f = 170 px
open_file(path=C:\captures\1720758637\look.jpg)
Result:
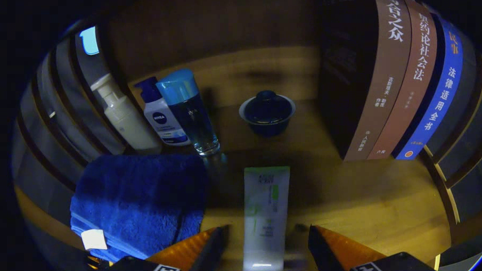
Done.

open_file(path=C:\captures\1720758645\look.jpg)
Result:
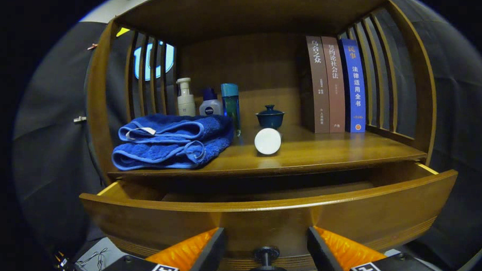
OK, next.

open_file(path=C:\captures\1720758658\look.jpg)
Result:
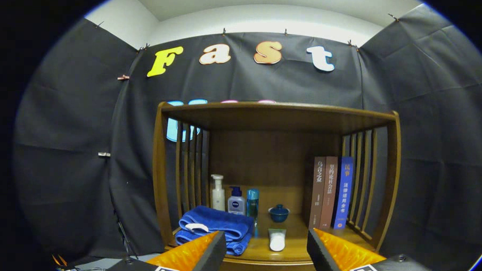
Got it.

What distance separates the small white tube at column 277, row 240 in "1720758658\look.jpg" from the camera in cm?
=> The camera is separated from the small white tube at column 277, row 240 in "1720758658\look.jpg" by 34.0 cm.
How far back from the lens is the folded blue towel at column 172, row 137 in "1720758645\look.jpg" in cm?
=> The distance between the lens and the folded blue towel at column 172, row 137 in "1720758645\look.jpg" is 23.5 cm.
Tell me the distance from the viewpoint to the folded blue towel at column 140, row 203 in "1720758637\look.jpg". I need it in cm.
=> The folded blue towel at column 140, row 203 in "1720758637\look.jpg" sits 13.5 cm from the camera.
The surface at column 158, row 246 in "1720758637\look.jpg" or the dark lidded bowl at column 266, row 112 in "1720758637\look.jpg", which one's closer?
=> The dark lidded bowl at column 266, row 112 in "1720758637\look.jpg" and the surface at column 158, row 246 in "1720758637\look.jpg" differ in depth, and the closer of them is the surface at column 158, row 246 in "1720758637\look.jpg".
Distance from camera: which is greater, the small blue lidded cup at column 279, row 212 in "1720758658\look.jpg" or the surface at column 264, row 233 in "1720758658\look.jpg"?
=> Of the small blue lidded cup at column 279, row 212 in "1720758658\look.jpg" and the surface at column 264, row 233 in "1720758658\look.jpg", the more remote from the camera is the small blue lidded cup at column 279, row 212 in "1720758658\look.jpg".
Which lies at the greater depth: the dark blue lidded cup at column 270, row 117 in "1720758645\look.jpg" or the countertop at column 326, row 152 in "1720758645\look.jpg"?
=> Between the dark blue lidded cup at column 270, row 117 in "1720758645\look.jpg" and the countertop at column 326, row 152 in "1720758645\look.jpg", the object deeper in the scene is the dark blue lidded cup.
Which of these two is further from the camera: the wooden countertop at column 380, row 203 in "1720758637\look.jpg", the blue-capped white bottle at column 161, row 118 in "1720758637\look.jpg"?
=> Of the two, the wooden countertop at column 380, row 203 in "1720758637\look.jpg" and the blue-capped white bottle at column 161, row 118 in "1720758637\look.jpg", the farther is the blue-capped white bottle.
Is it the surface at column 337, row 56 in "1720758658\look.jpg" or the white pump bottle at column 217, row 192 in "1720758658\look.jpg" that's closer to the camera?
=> Checking the surface at column 337, row 56 in "1720758658\look.jpg" against the white pump bottle at column 217, row 192 in "1720758658\look.jpg", the one with less depth is the white pump bottle at column 217, row 192 in "1720758658\look.jpg".
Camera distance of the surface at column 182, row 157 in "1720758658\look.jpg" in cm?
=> The surface at column 182, row 157 in "1720758658\look.jpg" has a depth from the camera of 51.9 cm.
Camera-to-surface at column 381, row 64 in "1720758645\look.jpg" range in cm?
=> Relative to the camera, the surface at column 381, row 64 in "1720758645\look.jpg" sits at a depth of 26.3 cm.
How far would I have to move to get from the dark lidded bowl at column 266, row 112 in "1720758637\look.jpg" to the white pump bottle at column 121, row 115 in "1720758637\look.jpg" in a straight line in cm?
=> The actual distance between the dark lidded bowl at column 266, row 112 in "1720758637\look.jpg" and the white pump bottle at column 121, row 115 in "1720758637\look.jpg" is close to 20.3 cm.
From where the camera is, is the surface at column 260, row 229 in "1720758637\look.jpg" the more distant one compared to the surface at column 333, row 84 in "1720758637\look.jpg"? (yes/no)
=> no
